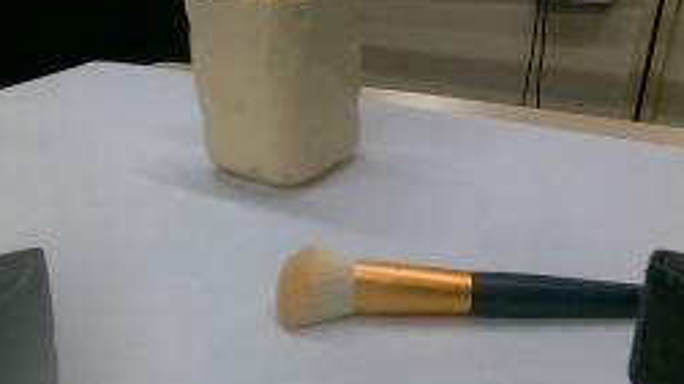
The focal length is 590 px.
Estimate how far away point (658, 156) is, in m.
0.36
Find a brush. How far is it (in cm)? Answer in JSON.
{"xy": [333, 287], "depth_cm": 23.3}
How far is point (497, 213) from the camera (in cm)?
30.9
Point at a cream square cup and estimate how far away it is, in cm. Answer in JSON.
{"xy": [273, 44], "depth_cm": 30.6}
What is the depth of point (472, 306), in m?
0.23
